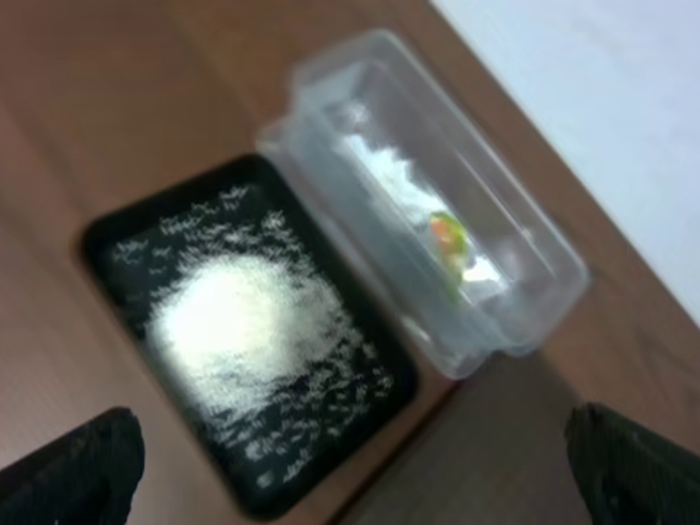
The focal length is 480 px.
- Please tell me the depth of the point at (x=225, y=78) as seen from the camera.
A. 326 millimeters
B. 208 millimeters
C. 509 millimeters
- C
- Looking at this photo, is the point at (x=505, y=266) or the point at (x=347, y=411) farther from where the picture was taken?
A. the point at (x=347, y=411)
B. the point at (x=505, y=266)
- B
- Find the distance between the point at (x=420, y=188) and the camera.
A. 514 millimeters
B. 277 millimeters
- A
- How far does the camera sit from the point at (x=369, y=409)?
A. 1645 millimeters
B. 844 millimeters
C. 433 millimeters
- C
